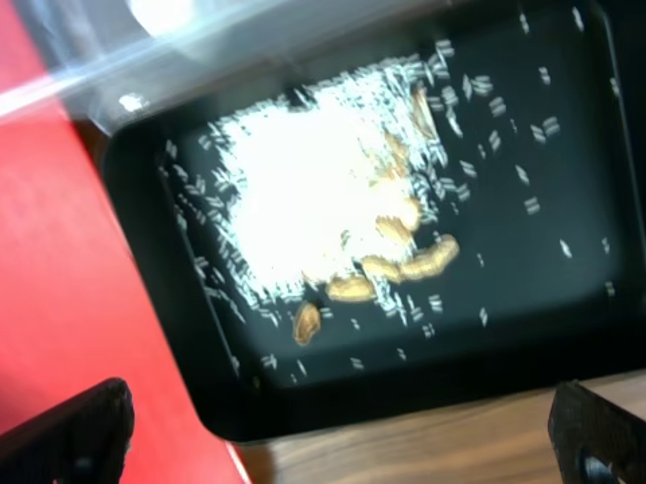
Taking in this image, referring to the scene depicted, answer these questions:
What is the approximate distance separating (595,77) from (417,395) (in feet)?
0.615

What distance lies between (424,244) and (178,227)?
0.144 meters

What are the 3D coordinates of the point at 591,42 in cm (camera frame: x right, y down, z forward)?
(13.0, -9.7, 20.4)

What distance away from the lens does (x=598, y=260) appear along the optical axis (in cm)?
22.6

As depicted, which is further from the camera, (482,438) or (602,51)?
(482,438)

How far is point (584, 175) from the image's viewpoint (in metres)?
0.218

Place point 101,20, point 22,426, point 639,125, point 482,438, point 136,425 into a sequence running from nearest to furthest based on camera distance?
1. point 22,426
2. point 639,125
3. point 101,20
4. point 482,438
5. point 136,425

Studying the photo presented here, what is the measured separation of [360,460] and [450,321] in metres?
0.114

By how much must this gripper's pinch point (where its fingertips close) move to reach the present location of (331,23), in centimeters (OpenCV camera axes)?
(0.0, -12.6, 8.6)

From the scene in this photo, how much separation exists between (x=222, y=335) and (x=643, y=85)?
0.858ft

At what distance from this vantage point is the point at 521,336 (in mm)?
243

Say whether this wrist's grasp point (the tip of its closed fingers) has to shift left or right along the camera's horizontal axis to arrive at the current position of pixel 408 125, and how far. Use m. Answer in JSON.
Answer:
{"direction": "right", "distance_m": 0.041}

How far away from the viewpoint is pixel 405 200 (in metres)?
0.235

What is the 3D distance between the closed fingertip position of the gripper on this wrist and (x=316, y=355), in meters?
0.177

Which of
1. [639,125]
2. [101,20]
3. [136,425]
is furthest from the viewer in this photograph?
[136,425]

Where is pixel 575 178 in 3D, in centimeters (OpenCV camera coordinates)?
(13.0, -3.3, 21.9)

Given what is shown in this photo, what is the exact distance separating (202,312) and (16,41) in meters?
0.186

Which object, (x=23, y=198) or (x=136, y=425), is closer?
(x=23, y=198)

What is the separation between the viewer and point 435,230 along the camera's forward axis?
9.32 inches

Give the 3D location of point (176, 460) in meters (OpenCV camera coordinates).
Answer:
(-0.101, 0.152, 0.305)

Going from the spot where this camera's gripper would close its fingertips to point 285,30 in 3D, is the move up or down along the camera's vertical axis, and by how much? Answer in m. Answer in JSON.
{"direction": "up", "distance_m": 0.116}

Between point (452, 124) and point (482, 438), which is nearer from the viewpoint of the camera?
point (452, 124)

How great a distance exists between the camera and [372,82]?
22.5cm

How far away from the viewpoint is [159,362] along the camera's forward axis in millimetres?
289

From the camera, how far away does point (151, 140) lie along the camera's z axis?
24.1 centimetres

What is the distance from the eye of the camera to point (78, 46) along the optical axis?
244mm

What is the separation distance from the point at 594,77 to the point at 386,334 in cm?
17.3
